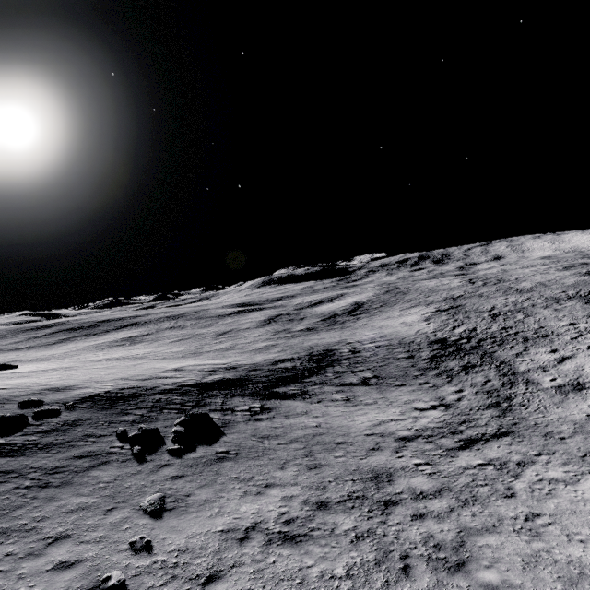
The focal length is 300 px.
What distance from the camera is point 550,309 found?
130 ft

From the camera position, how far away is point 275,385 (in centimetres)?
2345

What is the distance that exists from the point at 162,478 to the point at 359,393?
14.9 m

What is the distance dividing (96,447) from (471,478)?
1531cm

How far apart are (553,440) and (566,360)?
545 inches

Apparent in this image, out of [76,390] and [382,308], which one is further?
[382,308]

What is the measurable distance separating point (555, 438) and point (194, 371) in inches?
993

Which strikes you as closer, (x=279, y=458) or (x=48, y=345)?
(x=279, y=458)

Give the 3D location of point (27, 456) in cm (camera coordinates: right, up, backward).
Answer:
(-1028, -621, -1132)

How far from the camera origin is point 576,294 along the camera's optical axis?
44.8 meters

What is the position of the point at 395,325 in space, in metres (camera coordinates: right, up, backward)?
(15.15, -4.68, -44.69)

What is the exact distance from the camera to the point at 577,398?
1811cm

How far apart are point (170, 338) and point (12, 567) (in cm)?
5139

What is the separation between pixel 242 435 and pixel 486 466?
1096 cm

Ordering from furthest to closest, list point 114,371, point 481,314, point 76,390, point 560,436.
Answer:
point 481,314, point 114,371, point 76,390, point 560,436

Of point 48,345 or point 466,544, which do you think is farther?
point 48,345

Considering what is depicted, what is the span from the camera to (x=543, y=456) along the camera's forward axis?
506 inches

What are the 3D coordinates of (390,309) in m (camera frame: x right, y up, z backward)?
(18.88, -2.83, -58.38)

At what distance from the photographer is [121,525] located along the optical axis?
8.16 metres

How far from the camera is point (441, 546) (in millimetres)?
7949

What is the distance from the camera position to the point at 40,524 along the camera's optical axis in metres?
7.99

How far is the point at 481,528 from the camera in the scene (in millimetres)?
8703

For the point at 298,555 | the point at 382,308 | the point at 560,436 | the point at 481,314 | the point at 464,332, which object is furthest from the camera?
the point at 382,308
